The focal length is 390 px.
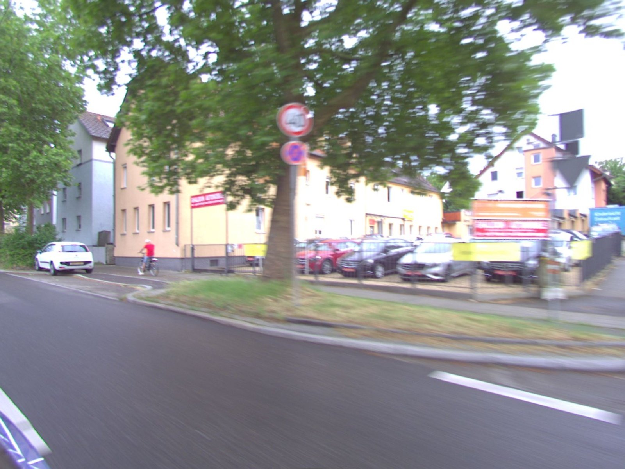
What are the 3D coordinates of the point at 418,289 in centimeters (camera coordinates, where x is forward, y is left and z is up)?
(1197, -327, -165)

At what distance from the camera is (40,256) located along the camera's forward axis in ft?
62.3

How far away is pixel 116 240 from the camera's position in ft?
87.0

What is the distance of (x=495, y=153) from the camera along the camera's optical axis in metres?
8.89

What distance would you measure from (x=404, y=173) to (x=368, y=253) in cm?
338

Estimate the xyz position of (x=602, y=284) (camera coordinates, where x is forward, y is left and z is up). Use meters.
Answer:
(12.52, -9.33, -1.58)

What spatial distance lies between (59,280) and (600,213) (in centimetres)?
4451

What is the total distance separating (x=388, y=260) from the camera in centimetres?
1271

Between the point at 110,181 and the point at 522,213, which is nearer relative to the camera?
the point at 522,213

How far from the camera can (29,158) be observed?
20.2 meters

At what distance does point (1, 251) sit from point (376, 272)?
74.6ft

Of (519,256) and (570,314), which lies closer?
(570,314)

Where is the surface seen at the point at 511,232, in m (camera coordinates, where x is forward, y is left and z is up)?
(12.03, -6.16, 0.05)

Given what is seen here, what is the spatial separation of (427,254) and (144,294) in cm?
820

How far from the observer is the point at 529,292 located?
1101cm

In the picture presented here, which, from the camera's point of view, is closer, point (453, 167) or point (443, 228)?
point (453, 167)

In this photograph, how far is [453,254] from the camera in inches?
444

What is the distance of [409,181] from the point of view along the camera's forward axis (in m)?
10.5

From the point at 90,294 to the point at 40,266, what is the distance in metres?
10.5

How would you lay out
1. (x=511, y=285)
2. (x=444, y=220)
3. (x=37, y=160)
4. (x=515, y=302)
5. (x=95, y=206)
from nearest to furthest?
(x=515, y=302) → (x=511, y=285) → (x=37, y=160) → (x=95, y=206) → (x=444, y=220)

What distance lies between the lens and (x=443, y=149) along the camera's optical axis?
10699mm

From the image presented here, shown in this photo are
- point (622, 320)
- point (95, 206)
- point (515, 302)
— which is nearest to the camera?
point (622, 320)

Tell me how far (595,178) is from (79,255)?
168ft
